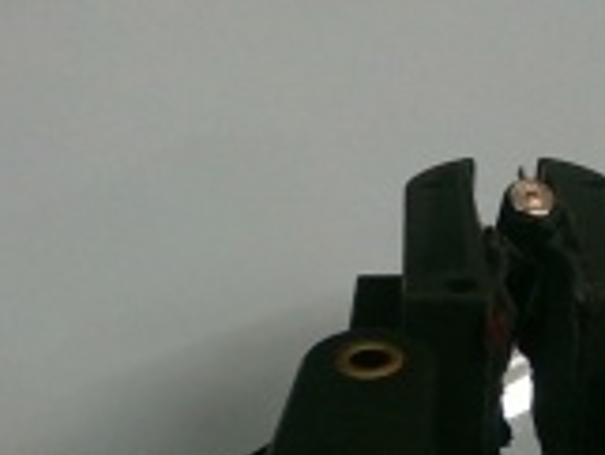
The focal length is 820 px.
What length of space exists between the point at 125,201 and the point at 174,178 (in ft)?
0.038

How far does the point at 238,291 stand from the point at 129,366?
0.081 ft

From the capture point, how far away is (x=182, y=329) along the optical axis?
0.514ft

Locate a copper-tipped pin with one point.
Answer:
(535,204)

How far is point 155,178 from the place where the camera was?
18.2 centimetres

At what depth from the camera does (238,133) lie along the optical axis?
7.56 inches

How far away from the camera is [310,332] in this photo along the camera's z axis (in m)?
0.157

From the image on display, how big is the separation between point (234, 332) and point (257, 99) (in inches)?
2.63

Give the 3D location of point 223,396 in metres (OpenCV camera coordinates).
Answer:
(-0.013, 0.030, 0.148)

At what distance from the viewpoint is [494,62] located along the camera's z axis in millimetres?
215

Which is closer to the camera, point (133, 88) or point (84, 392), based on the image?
point (84, 392)

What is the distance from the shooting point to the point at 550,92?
0.208m

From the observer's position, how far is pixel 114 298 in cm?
16.1

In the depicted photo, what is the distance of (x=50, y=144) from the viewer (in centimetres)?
18.8

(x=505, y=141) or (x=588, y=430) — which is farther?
(x=505, y=141)

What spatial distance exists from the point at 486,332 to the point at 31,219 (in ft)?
0.397

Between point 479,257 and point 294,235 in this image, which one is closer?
point 479,257

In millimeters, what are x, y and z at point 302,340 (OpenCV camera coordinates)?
(1, 21, 156)
